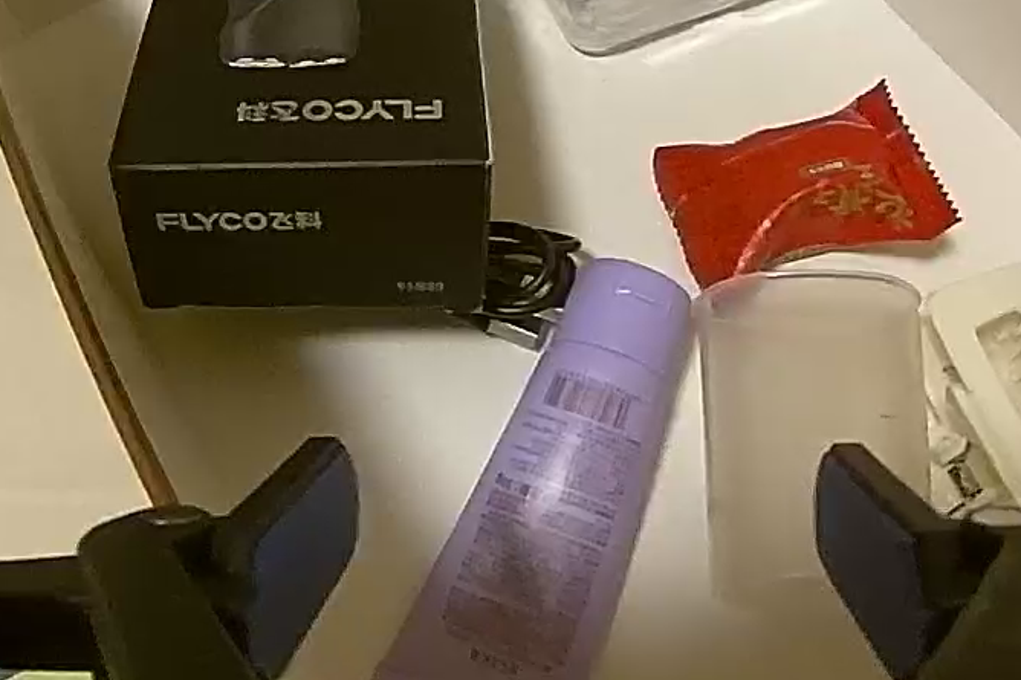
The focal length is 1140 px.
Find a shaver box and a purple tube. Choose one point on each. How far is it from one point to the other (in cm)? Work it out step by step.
Shaver box: pixel (298, 152), depth ≈ 22.3 cm
Purple tube: pixel (503, 634), depth ≈ 23.3 cm
Difference in the image plane ≈ 11.1 cm
Depth difference = 23.3 - 22.3 = 1.0 cm
Total distance = √(difference in the image plane² + depth difference²) = √(11.1² + 1.0²) = 11.1 cm
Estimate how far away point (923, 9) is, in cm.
33.6
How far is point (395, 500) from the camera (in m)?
0.256
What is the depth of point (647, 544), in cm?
25.5
